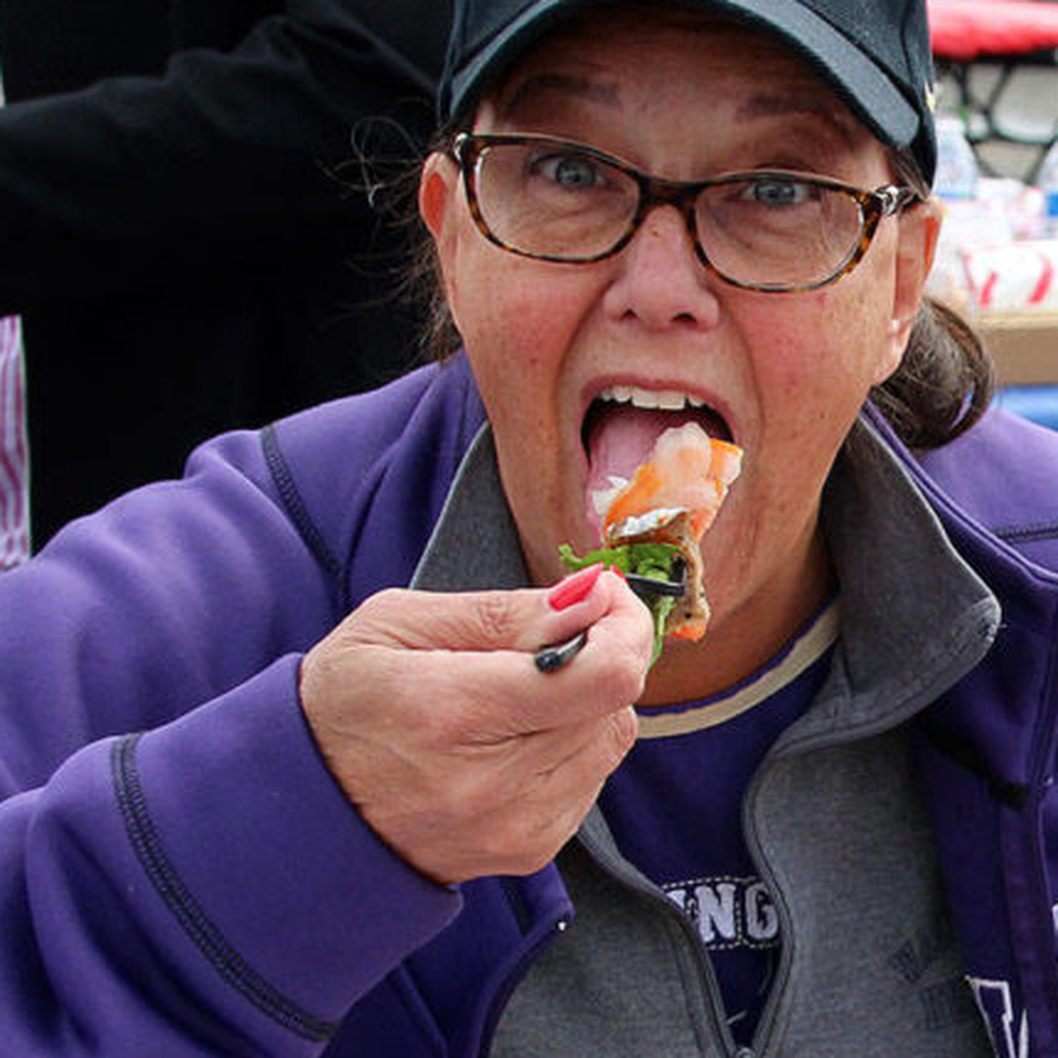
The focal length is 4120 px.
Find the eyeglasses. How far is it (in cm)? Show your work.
Position in the image: (714, 212)
Opposite edges: (468, 188), (916, 202)
Size in pixels = sqrt((916 - 468)**2 + (202 - 188)**2) = 448 px
True size ~ 14.9 cm
Depth = focal length * true size / size in pixels = 4120 * 14.9 / 448 = 137.0 cm
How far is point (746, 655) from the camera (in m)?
1.474
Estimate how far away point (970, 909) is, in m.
1.459
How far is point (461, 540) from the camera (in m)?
1.423
